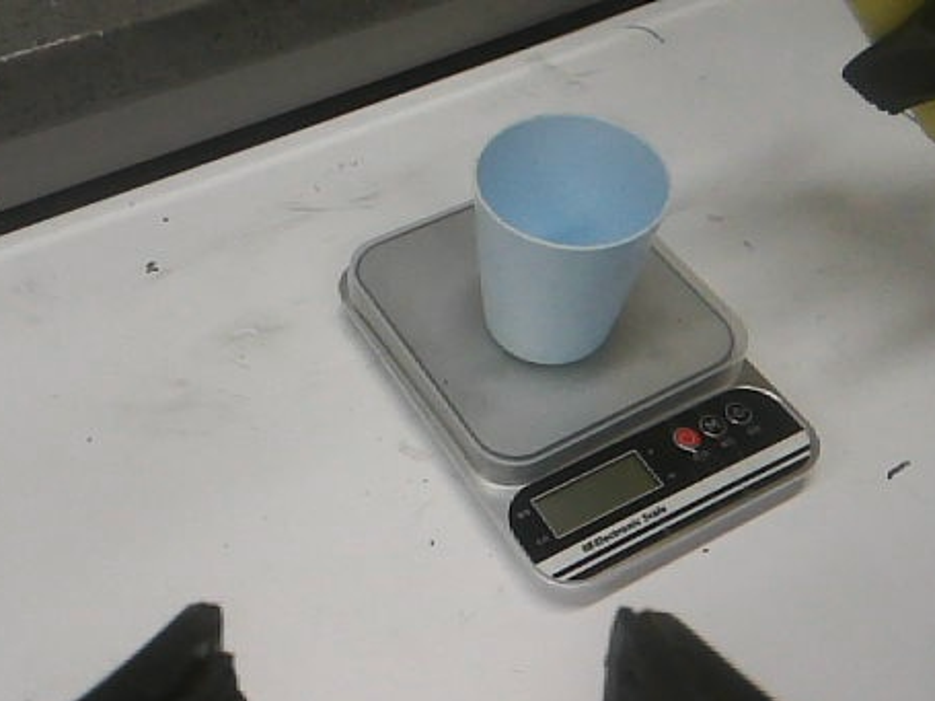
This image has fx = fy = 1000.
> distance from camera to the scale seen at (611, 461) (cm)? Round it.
43 cm
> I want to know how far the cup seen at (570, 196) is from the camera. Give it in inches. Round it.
17 in
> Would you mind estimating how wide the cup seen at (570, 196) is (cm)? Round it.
7 cm
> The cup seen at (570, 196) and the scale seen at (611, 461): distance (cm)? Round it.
11 cm
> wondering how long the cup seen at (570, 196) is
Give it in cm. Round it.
10 cm
